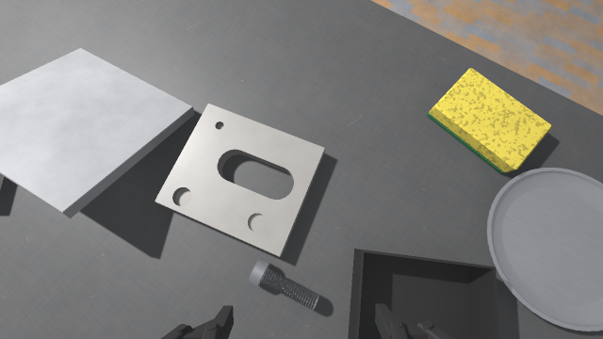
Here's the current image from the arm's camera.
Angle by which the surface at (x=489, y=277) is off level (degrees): 89
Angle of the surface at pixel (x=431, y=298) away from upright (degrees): 90
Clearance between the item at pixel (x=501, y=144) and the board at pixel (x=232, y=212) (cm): 13
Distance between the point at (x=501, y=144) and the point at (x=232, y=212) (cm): 29
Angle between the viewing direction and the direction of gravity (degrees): 15
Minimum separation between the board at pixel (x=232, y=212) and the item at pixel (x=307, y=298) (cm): 1
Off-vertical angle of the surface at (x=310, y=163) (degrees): 90
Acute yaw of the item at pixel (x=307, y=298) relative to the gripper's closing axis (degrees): 27
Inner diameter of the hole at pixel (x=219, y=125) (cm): 1
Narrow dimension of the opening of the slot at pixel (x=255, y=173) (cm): 4
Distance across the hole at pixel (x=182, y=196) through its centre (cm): 2
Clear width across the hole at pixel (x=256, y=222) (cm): 2
